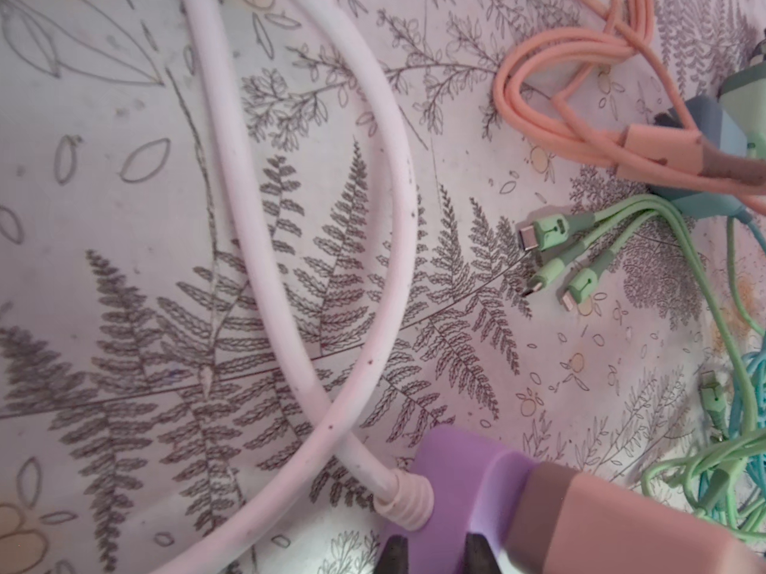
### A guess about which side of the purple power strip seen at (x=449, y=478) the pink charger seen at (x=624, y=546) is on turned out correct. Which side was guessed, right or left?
right

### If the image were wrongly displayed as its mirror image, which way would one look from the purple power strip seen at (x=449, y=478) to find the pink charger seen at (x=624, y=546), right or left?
left

